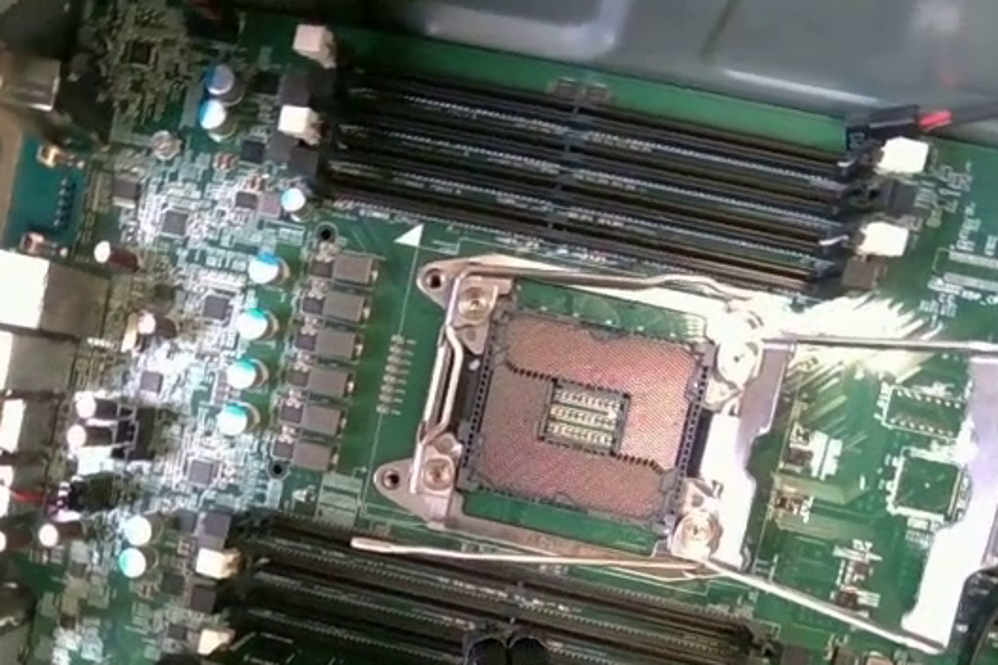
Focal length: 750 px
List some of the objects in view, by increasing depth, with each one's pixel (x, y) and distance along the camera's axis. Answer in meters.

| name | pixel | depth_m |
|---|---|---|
| red cable | [936, 119] | 0.177 |
| black memory slot | [800, 159] | 0.189 |
| black memory slot | [658, 214] | 0.192 |
| black memory slot | [656, 169] | 0.192 |
| black memory slot | [685, 195] | 0.195 |
| black memory slot | [554, 201] | 0.196 |
| black memory slot | [431, 204] | 0.197 |
| black memory slot | [384, 114] | 0.197 |
| black memory slot | [297, 537] | 0.202 |

